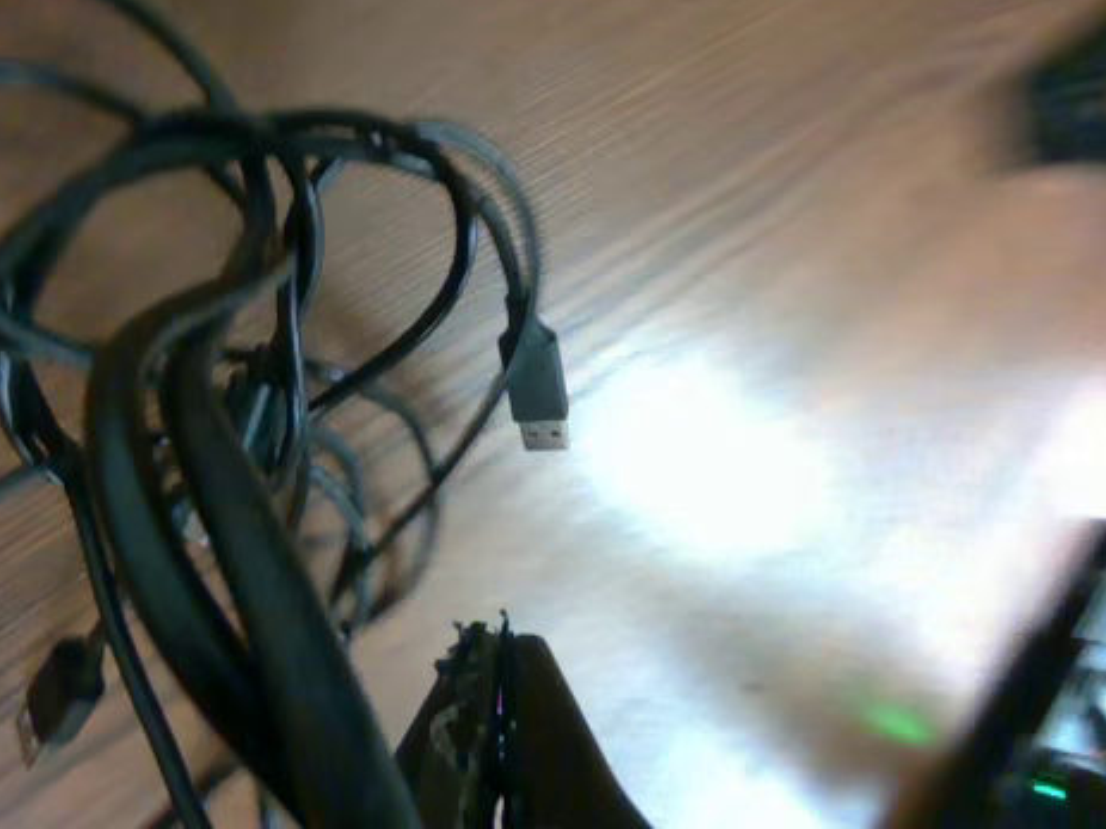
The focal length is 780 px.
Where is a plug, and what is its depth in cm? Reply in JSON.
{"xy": [68, 686], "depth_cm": 16.1}
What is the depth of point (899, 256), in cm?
32.7
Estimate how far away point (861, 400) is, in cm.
32.1
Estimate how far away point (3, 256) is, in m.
0.15
